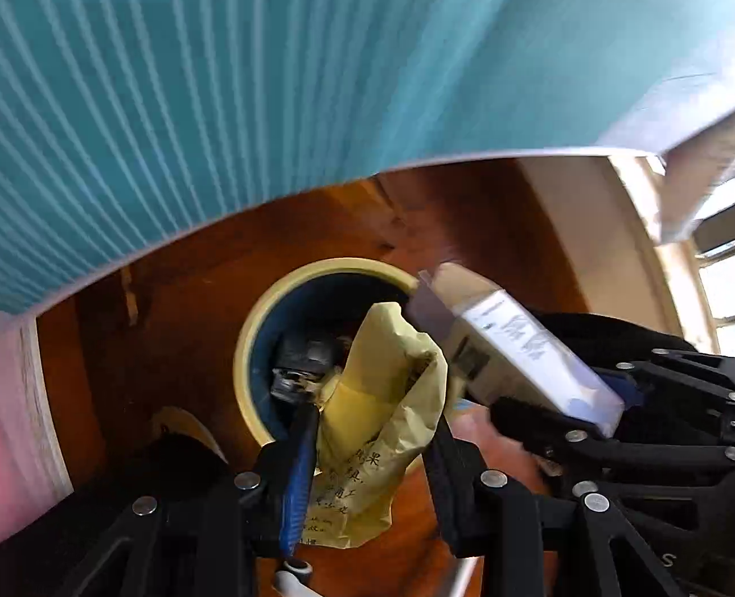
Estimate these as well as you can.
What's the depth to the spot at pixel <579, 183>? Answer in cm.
Its depth is about 59.6 cm.
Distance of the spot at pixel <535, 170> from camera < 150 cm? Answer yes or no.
Yes.
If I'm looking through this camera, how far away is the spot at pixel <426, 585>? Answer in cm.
Maybe 47.5 cm.
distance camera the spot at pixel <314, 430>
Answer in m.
Around 0.094 m.
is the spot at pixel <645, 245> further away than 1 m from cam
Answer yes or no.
No.
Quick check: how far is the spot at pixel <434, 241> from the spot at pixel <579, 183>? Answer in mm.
Somewhere around 337 mm.
